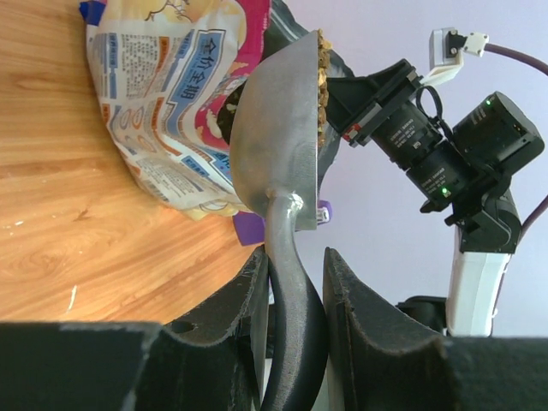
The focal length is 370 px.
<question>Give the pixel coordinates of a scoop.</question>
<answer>(278, 145)</answer>
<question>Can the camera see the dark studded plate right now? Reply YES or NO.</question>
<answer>NO</answer>
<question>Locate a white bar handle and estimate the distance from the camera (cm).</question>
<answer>Not in view</answer>
